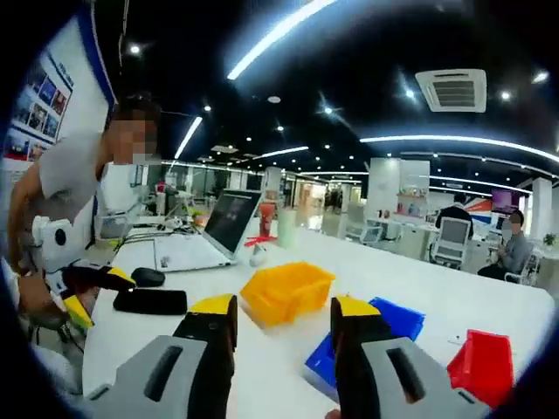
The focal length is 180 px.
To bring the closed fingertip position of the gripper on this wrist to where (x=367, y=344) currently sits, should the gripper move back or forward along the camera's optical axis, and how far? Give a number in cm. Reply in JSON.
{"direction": "back", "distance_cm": 7.4}

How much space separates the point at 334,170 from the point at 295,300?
16.428ft

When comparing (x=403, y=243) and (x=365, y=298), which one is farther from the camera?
(x=403, y=243)

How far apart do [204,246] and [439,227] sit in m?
2.574

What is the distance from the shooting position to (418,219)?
2.933 metres

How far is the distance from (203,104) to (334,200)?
12.999 feet

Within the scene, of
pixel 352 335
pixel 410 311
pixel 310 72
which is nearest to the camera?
pixel 352 335

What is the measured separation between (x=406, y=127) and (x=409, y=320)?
3.834 m

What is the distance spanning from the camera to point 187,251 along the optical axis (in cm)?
58.4

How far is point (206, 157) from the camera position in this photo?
197.98 inches

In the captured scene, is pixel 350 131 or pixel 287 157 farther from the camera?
pixel 287 157

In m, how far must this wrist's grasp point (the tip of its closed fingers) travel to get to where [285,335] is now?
0.227

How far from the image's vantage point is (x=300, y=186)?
5054mm

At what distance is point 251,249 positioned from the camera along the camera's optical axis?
2.539 feet

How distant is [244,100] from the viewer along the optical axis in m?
2.950

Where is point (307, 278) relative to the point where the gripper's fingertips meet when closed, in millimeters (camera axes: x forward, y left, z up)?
(303, -47, -109)

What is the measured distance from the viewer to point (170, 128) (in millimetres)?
3919

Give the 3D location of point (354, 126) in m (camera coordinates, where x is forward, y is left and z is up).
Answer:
(3.349, -1.480, 1.778)

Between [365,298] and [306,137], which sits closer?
[365,298]

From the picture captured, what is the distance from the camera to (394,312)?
0.246m

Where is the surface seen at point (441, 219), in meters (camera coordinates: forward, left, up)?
(1.682, -1.994, -0.104)

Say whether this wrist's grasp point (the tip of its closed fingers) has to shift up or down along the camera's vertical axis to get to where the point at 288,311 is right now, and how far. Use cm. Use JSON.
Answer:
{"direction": "down", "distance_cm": 13.3}

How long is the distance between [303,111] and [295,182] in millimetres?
2211

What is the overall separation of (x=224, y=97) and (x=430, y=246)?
4314 millimetres

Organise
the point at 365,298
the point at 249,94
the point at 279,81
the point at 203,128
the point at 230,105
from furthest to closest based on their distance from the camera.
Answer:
1. the point at 203,128
2. the point at 230,105
3. the point at 249,94
4. the point at 279,81
5. the point at 365,298

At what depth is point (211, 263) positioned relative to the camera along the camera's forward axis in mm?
526

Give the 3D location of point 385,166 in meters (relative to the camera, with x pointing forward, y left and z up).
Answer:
(4.272, -2.730, 1.201)
